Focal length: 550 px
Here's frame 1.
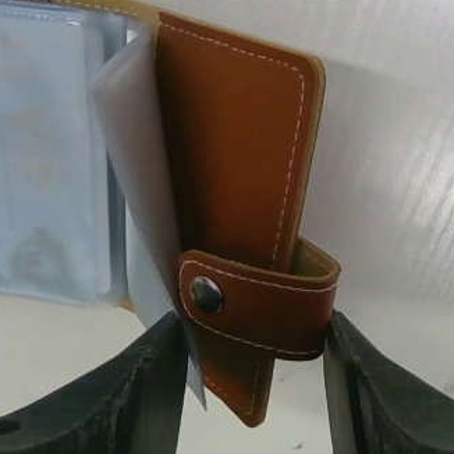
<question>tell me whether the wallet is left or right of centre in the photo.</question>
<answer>Left.</answer>
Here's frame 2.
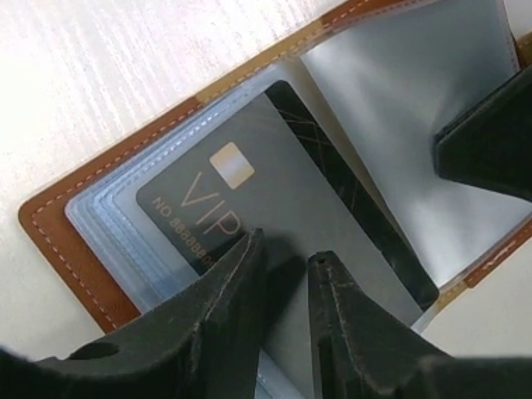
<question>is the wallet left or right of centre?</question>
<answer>Right.</answer>
